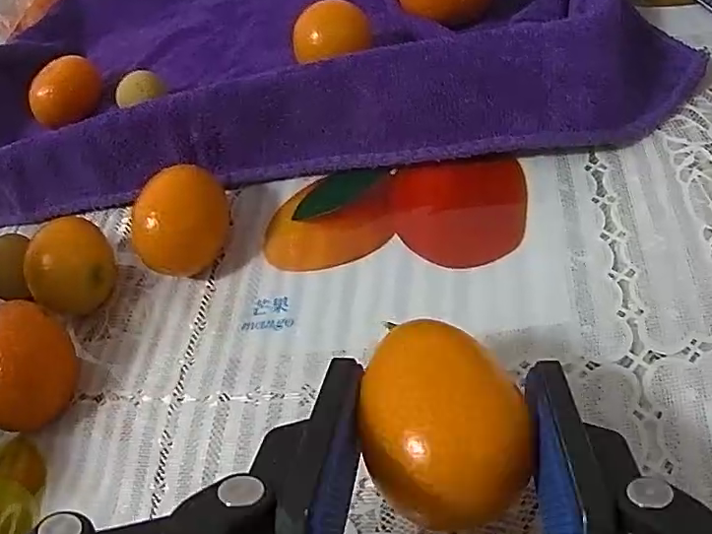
1. If the aim is to nudge the small orange at column 20, row 361 so it ends up nearer the large oval orange fruit at column 441, row 418, should the gripper contact the small orange at column 20, row 361 on its left or right side from the camera's perspective?
left
2. Of the small orange at column 20, row 361 and the large oval orange fruit at column 441, row 418, how many sit further right in the photo than the large oval orange fruit at column 441, row 418: none or one?
none
